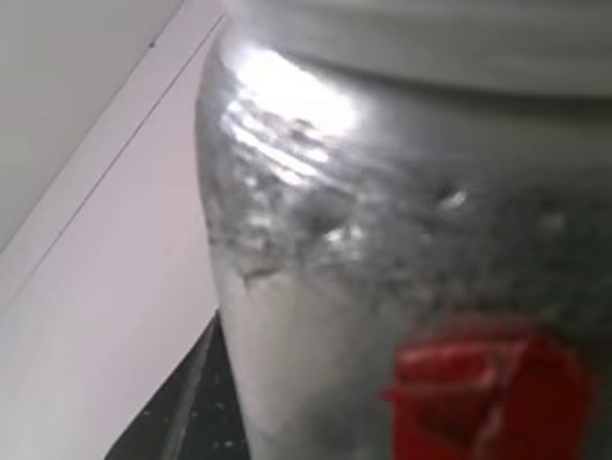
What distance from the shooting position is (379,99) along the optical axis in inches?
2.08

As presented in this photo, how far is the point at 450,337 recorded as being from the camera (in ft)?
0.177

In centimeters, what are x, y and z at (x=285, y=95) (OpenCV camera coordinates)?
(-0.1, -0.9, 5.6)

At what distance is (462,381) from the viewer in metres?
0.053

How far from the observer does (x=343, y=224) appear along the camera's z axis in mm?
54

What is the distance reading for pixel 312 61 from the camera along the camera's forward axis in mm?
55

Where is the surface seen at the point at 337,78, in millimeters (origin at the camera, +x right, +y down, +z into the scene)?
(2, -10, 54)

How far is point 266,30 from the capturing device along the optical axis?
0.056 m

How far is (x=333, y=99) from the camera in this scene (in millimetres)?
54

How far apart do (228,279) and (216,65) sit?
0.016m

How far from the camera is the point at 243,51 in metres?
0.058

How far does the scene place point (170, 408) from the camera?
7.1 cm

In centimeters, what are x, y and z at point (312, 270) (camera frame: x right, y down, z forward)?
(0.1, 0.3, 5.5)
